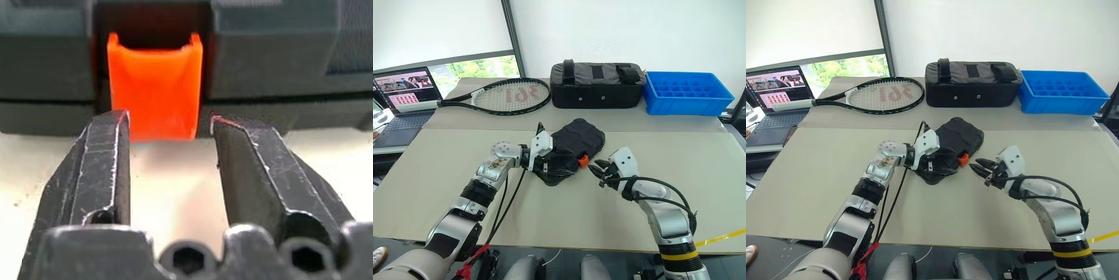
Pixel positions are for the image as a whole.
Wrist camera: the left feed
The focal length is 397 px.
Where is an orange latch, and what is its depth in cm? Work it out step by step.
Position in the image: (154, 84)
Opposite edges: (109, 87), (201, 87)
Apparent span = 201 - 109 = 92 px
Real span ≈ 2.5 cm
Distance from the camera = focal length × real span / apparent span = 397 × 2.5 / 92 = 10.8 cm
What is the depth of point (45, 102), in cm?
13.1
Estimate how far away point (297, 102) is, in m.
0.130
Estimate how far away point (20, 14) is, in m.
0.110
